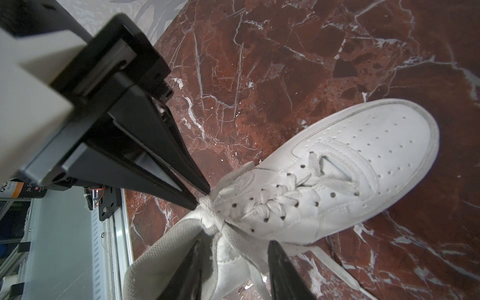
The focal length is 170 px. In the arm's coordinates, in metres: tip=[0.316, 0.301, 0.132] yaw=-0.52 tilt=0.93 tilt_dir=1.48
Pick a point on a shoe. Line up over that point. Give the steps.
Shoe: at (350, 165)
Where the gripper would land: (251, 241)
Offset right in the image ≈ 0.069 m
Offset up in the image ≈ 0.046 m
Image right, in the arm's axes = (cos(yaw), sin(yaw)) = (cos(-0.52), sin(-0.52)) = (0.868, -0.497)
Image up, in the arm's axes = (-sin(yaw), cos(yaw)) = (0.497, 0.868)
Move = offset right * image right + offset up * image up = 0.069 * (0.868, -0.497) + 0.046 * (0.497, 0.868) = (0.083, 0.006) m
Goal = tip + move = (0.316, 0.301) + (0.083, 0.006) = (0.399, 0.307) m
Distance to move = sqrt(0.083^2 + 0.006^2) = 0.083 m
Lined up to begin with (within 0.02 m)? 0.083 >= 0.02, so no
